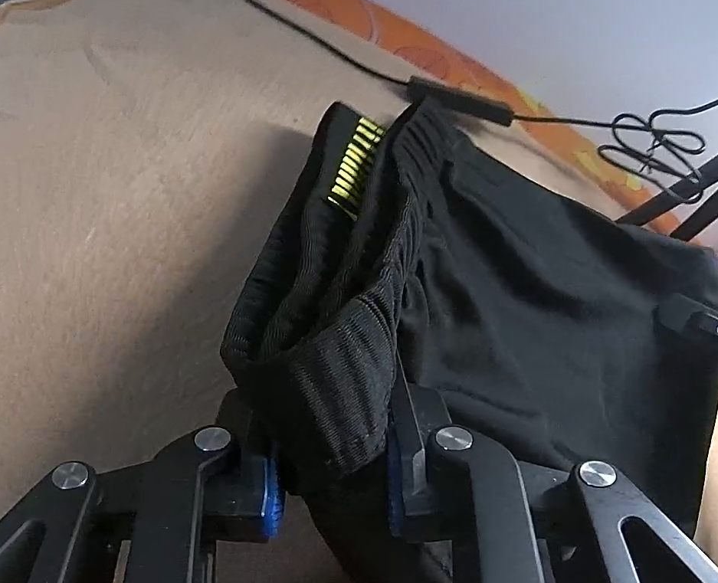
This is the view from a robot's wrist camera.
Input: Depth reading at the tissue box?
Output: There isn't a tissue box in this view.
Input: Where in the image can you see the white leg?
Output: The camera can't see the white leg from here.
Input: Estimate the distance from the camera to the inline box.
Output: The inline box is at a depth of 27.0 centimeters.
